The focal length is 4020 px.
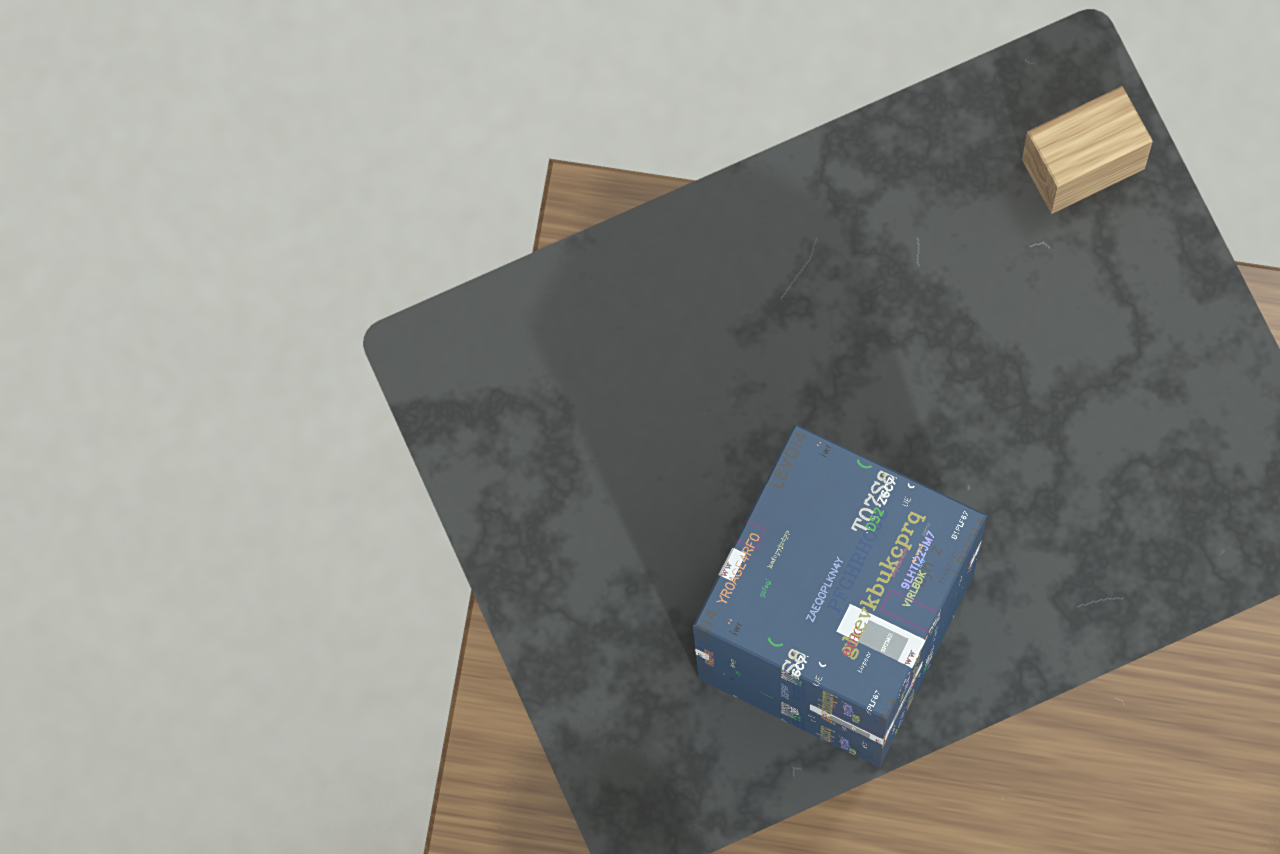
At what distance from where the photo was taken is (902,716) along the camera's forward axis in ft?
4.629

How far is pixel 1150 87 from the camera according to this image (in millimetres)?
2254

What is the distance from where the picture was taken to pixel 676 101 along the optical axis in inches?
89.05

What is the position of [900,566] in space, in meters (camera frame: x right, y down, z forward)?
(0.087, 0.046, 1.337)

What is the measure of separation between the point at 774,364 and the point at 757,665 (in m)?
0.152

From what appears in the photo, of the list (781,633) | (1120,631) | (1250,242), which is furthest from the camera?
(1250,242)

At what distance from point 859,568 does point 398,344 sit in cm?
22.0

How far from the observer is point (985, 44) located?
2264 millimetres

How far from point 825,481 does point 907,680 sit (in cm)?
7.2

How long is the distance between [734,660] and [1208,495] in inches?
7.80

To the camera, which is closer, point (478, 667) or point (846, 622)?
point (846, 622)

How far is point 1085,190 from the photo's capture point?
146.0 centimetres

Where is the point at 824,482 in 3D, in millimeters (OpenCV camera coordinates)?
(62, 19, 1345)

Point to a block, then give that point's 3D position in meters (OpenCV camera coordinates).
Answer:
(1086, 149), at (0.160, -0.099, 1.439)

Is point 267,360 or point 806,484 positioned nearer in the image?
point 806,484

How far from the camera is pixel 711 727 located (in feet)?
4.682

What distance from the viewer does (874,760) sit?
1412 mm

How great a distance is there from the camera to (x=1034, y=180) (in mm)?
1469
